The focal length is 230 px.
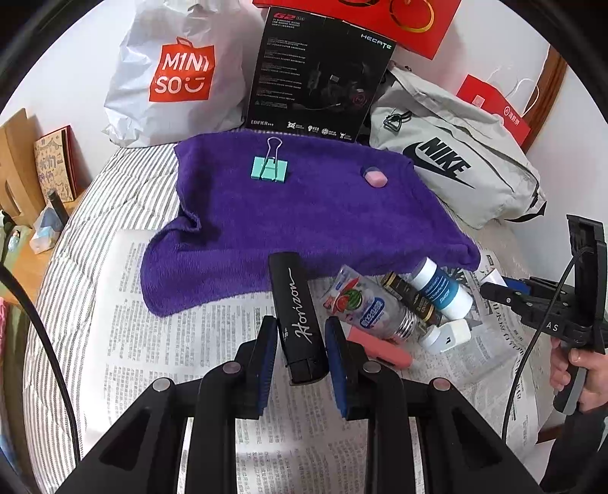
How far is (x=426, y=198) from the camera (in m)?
0.30

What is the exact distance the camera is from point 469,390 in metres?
0.17

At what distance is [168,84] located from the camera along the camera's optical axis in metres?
0.20

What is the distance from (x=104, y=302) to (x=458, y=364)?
34.7 cm

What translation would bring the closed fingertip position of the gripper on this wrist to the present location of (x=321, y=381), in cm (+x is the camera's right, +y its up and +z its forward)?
(1.6, -5.4, 3.0)

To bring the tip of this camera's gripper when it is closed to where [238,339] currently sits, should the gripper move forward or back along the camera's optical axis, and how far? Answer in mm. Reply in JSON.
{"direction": "forward", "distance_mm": 36}

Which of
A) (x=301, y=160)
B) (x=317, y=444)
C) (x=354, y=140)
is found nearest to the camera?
(x=317, y=444)

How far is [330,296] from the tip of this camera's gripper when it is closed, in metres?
0.06

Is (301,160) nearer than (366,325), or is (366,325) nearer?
(366,325)

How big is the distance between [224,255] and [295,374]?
10.0 cm

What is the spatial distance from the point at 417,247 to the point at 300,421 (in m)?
0.19

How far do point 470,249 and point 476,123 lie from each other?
0.27 meters

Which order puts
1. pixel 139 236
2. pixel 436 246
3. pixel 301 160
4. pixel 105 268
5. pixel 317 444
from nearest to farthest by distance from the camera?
pixel 317 444 < pixel 105 268 < pixel 139 236 < pixel 436 246 < pixel 301 160

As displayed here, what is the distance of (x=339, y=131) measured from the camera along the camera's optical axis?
380 millimetres

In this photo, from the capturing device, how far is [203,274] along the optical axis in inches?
6.33

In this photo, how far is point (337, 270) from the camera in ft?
0.67

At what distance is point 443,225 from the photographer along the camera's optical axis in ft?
0.92

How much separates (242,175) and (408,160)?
269 mm

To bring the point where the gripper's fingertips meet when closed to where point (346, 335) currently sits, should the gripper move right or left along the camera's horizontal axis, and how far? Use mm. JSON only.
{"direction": "right", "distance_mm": 37}

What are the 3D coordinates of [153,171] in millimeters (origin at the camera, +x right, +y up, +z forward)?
(-198, 125, 251)

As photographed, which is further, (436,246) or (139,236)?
(436,246)

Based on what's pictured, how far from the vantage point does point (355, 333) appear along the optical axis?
0.18 m

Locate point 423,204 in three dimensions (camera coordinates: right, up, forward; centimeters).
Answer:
(18.5, 9.0, 30.8)

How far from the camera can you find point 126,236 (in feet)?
0.61

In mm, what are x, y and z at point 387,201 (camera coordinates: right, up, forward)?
(124, 89, 309)

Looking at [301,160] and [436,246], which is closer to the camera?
[436,246]

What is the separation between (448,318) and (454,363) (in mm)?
51
